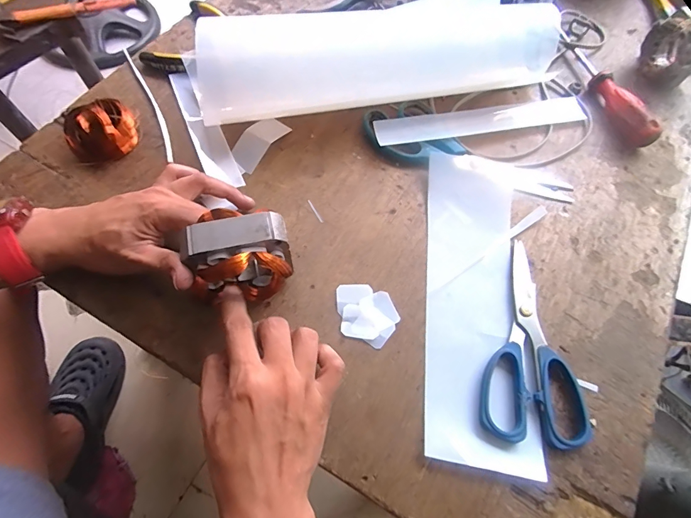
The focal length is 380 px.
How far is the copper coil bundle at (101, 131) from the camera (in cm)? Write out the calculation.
Edges: (63, 131), (138, 131)
True size parallel to the image plane ≈ 7.6 cm
Apparent size = 138 − 63 = 75 px
Depth = focal length × true size / apparent size = 380 × 7.6 / 75 = 38.5 cm
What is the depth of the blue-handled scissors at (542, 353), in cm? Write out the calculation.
Edges: (511, 247), (589, 441)
True size parallel to the image plane ≈ 18.0 cm
Apparent size = √((589 − 511)² + (441 − 247)²) = 209 px
Depth = focal length × true size / apparent size = 380 × 18.0 / 209 = 32.7 cm
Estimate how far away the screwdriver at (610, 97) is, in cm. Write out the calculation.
Edges: (573, 46), (650, 144)
True size parallel to the image plane ≈ 15.1 cm
Apparent size = √((650 − 573)² + (144 − 46)²) = 125 px
Depth = focal length × true size / apparent size = 380 × 15.1 / 125 = 45.9 cm
